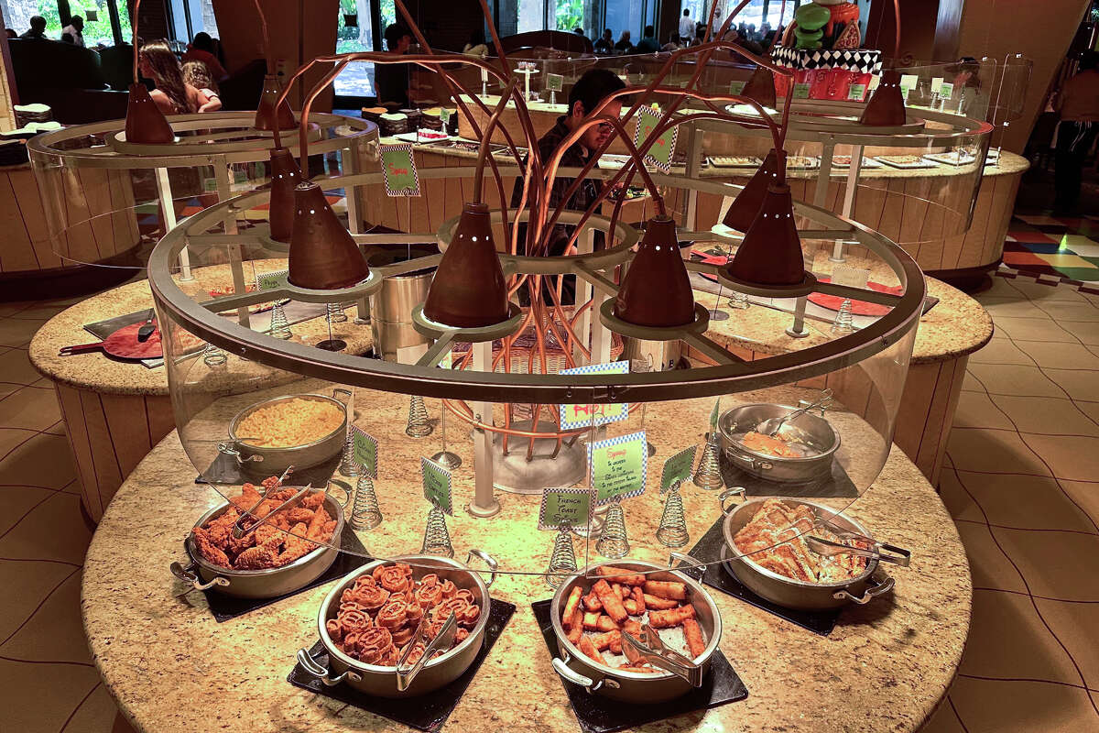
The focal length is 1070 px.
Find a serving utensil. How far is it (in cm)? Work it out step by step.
Position in the image: (660, 655)
Endpoints: (622, 633), (701, 678)
Apparent span = √((701 - 622)² + (678 - 633)²) = 91 px
Real span ≈ 18.0 cm
Distance = focal length · real span / apparent span = 1070 · 18.0 / 91 = 211.6 cm
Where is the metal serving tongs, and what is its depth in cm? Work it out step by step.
Position in the image: (859, 552)
Endpoints: (806, 535), (911, 558)
Apparent span = √((911 - 806)² + (558 - 535)²) = 107 px
Real span ≈ 25.1 cm
Distance = focal length · real span / apparent span = 1070 · 25.1 / 107 = 251.0 cm
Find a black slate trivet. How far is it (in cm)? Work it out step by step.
Position in the image: (334, 572)
Endpoints: (213, 613), (364, 552)
Apparent span = √((364 - 213)² + (613 - 552)²) = 163 px
Real span ≈ 36.6 cm
Distance = focal length · real span / apparent span = 1070 · 36.6 / 163 = 240.3 cm
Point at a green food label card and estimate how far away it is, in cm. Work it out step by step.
Position in the image: (617, 467)
Endpoints: (599, 506), (639, 431)
Apparent span = √((639 - 599)² + (506 - 431)²) = 85 px
Real span ≈ 14.9 cm
Distance = focal length · real span / apparent span = 1070 · 14.9 / 85 = 187.6 cm
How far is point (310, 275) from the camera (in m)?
1.89
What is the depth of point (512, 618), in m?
2.36
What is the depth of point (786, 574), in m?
2.42
